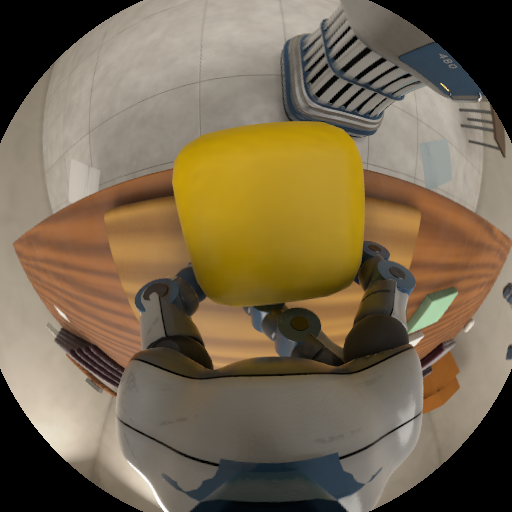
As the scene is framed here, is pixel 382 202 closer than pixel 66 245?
Yes

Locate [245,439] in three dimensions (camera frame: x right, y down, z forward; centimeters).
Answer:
(-0.2, 3.1, 1.6)

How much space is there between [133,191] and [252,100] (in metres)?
0.832

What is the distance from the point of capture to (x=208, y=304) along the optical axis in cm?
14.4

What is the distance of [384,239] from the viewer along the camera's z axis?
4.57 inches

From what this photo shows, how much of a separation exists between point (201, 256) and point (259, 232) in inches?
1.03

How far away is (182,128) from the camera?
2.095 ft

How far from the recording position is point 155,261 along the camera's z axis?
0.424 feet

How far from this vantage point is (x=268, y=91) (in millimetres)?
540

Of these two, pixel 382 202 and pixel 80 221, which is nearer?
pixel 382 202

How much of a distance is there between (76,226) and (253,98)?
873 mm

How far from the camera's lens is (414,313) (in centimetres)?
21.7

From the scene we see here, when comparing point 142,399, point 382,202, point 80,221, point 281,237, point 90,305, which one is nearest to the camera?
point 142,399

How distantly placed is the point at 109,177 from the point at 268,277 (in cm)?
130.5

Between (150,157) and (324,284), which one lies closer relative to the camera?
(324,284)

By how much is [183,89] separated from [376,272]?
1.073 meters

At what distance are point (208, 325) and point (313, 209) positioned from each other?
0.147 m

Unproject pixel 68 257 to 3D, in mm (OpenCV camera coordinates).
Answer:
(-335, 3, 165)

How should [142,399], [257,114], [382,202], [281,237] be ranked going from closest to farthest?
1. [142,399]
2. [281,237]
3. [382,202]
4. [257,114]

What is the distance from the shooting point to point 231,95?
1.815 feet

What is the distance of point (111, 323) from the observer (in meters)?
0.257

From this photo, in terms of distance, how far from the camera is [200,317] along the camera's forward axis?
15.1cm

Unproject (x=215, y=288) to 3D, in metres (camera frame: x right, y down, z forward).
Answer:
(-0.018, 0.014, 0.072)
